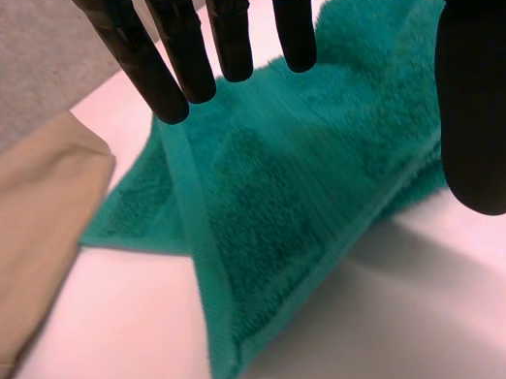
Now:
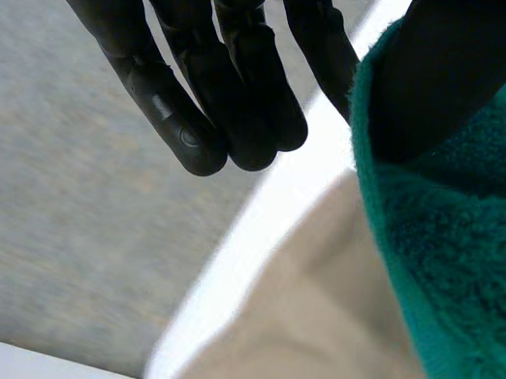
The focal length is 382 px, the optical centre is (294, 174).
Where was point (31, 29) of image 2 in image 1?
out of view
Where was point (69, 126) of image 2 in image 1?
out of view
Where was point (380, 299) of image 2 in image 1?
[43, 228]
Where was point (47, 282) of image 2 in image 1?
out of view
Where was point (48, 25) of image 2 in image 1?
out of view
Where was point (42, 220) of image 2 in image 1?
out of view
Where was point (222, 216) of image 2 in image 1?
out of view
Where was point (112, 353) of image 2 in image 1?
out of view
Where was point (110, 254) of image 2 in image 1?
out of view
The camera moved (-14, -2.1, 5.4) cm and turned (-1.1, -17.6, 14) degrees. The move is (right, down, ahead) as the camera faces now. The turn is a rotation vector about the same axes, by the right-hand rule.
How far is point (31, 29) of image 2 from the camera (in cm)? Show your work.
Same point in image 1: out of view, so can't triangulate
Depth: about 43.1 cm
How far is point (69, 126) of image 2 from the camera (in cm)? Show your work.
Same point in image 1: out of view, so can't triangulate
Depth: about 46.6 cm
